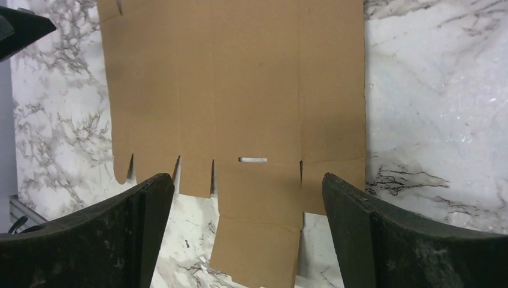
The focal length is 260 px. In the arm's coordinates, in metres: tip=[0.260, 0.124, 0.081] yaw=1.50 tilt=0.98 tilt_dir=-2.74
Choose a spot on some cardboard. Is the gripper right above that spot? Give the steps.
Cardboard: at (235, 74)
Going straight down, the gripper lands at: (298, 166)
Offset right in the image ≈ -0.060 m
Offset up in the image ≈ 0.080 m
Image right, in the arm's axes = (cos(yaw), sin(yaw)) = (cos(1.50), sin(1.50)) = (0.071, 0.997)
Image up, in the arm's axes = (-sin(yaw), cos(yaw)) = (-0.997, 0.071)
Move = offset right × image right + offset up × image up = -0.060 × (0.071, 0.997) + 0.080 × (-0.997, 0.071) = (-0.084, -0.054) m
Target = tip + move = (0.260, 0.124) + (-0.084, -0.054) = (0.176, 0.070) m
Length of the move = √((-0.084)² + (-0.054)²) = 0.100 m
Lined up (within 0.02 m)? 0.100 ≥ 0.02, so no
